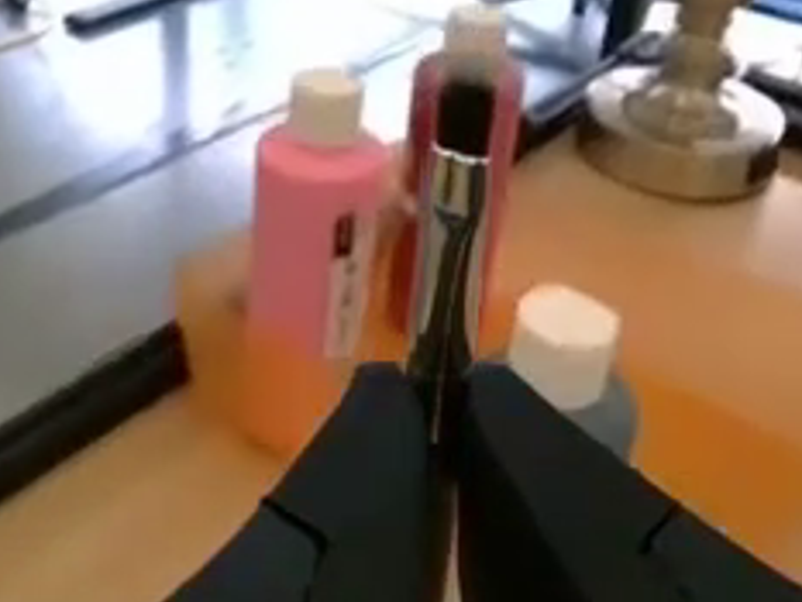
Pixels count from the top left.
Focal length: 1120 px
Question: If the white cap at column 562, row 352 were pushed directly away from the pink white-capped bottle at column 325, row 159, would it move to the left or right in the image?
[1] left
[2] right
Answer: 2

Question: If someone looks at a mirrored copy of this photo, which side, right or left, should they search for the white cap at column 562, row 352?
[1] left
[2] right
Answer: 1

